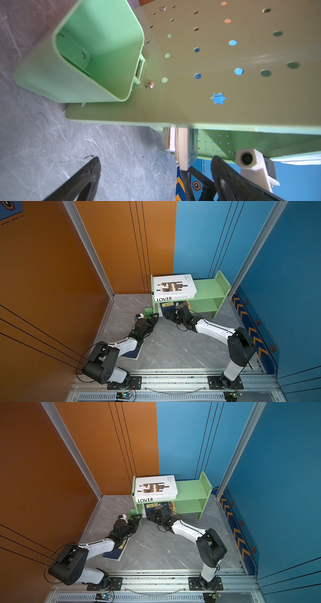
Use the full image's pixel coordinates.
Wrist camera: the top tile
Prompt: camera view, up or down, to get the fingers pointed at the green hook-on cup seen at [97, 52]
Response: Up

Prompt: is the green hook-on cup seen at [97, 52] on the gripper's right side
(Y/N)
Response: N

Prompt: Estimate the distance between the camera and the green hook-on cup seen at [97, 52].
Response: 0.165 meters

